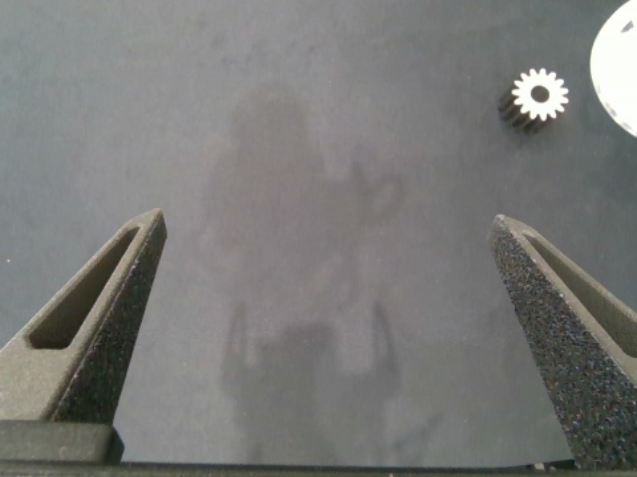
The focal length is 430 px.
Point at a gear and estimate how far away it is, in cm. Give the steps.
Position in the image: (532, 104)
Opposite edges: (514, 82), (553, 120)
Apparent size = sqrt((553 - 514)^2 + (120 - 82)^2) = 54 px
True size: about 4.1 cm
Distance = focal length * true size / apparent size = 430 * 4.1 / 54 = 32.6 cm
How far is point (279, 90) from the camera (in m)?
0.356
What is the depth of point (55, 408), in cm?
6.7
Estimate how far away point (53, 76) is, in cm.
35.9
